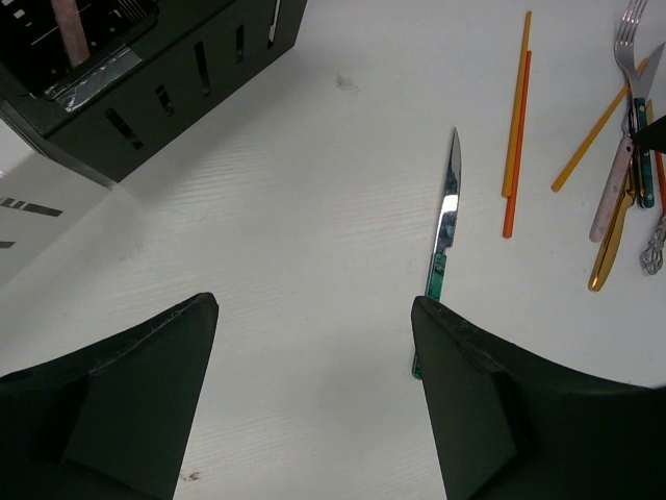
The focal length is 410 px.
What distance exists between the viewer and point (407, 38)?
0.371 metres

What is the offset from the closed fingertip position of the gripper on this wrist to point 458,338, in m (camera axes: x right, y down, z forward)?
(0.037, 0.003, -0.049)

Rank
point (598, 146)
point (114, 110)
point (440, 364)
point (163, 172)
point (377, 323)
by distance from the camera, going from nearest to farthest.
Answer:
point (440, 364), point (114, 110), point (163, 172), point (377, 323), point (598, 146)

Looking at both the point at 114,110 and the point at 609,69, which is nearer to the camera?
the point at 114,110

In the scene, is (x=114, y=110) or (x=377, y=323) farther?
(x=377, y=323)

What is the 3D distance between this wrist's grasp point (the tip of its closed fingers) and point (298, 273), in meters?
0.199

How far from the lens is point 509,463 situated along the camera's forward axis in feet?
0.231

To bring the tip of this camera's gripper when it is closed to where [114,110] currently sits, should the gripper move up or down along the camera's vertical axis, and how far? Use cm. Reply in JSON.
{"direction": "up", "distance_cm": 9.6}

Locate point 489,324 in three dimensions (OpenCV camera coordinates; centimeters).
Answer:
(15.3, 6.4, 38.6)

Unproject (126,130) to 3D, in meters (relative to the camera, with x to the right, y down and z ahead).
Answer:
(-0.124, -0.077, 0.248)

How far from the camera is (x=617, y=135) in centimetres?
42.0

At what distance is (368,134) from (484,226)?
13.9cm

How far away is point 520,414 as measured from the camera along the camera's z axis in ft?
0.218

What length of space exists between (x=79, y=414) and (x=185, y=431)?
2.27 inches

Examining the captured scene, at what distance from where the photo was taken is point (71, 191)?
0.258m

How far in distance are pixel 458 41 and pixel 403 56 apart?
0.060 metres

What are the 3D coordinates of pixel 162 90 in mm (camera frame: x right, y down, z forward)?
(-99, -99, 239)

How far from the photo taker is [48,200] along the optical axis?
24.4cm

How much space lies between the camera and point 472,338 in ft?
0.327

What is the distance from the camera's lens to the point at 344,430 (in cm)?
35.4

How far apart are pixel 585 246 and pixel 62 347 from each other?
482mm

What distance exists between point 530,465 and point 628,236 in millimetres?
457

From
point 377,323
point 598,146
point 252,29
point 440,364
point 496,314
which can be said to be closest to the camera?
point 440,364

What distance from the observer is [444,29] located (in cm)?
37.9

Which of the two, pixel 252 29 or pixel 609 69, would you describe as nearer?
pixel 252 29

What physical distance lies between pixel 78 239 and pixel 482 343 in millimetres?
316

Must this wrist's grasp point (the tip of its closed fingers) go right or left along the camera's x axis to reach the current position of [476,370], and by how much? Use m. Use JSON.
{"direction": "right", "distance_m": 0.036}
